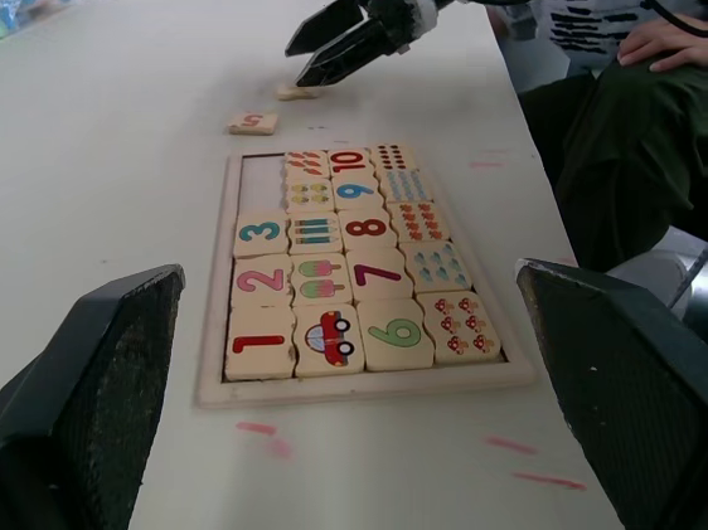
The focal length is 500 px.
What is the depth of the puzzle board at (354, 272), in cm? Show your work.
Actual size ≈ 13.2 cm
Opposite edges: (212, 283), (479, 263)
Size in pixels = √((479 - 212)² + (283 - 263)²) = 268 px
Depth = focal length · actual size / size in pixels = 500 · 13.2 / 268 = 24.6 cm
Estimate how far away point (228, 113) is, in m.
0.404
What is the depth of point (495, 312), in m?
0.221
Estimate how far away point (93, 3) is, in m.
0.725
